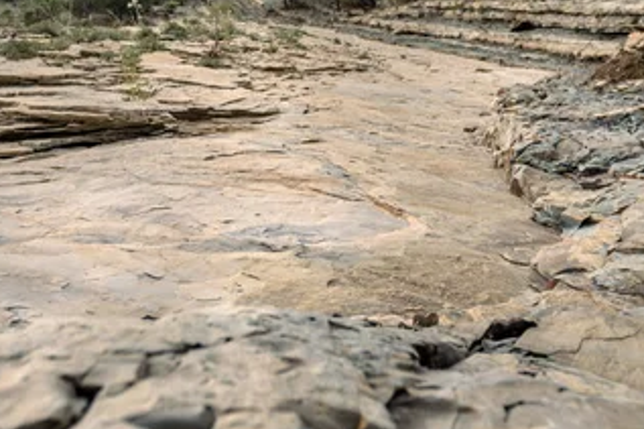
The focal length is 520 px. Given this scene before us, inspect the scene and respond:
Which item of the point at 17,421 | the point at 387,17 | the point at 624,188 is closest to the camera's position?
the point at 17,421

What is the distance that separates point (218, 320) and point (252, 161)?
431 centimetres

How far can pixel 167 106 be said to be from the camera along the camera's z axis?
8.08 metres

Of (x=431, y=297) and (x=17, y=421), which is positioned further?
(x=431, y=297)

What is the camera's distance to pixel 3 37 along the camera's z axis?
1524 centimetres

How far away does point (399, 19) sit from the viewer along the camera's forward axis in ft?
92.3

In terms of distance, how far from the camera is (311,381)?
5.92ft

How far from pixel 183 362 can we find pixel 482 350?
157 cm

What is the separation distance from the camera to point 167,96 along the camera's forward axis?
8.93 metres

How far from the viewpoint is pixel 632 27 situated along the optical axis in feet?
55.5

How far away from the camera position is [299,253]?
4.10 metres

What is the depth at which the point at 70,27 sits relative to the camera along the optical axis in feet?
60.6

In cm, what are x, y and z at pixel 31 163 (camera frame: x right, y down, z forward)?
(-359, -61, 590)

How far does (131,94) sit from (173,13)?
26122 mm

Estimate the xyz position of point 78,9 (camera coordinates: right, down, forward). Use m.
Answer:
(-14.22, -12.00, 27.63)

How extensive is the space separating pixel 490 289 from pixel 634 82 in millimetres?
7437

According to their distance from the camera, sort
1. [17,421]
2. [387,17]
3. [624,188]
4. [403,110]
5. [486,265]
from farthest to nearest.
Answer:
1. [387,17]
2. [403,110]
3. [624,188]
4. [486,265]
5. [17,421]

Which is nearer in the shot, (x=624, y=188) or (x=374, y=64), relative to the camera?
(x=624, y=188)

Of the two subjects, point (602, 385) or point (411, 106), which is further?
point (411, 106)

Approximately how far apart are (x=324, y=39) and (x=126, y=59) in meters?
13.3

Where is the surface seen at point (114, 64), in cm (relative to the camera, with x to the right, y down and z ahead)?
(-498, -362, 1165)

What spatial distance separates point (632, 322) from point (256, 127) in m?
5.86

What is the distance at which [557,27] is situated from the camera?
64.4ft
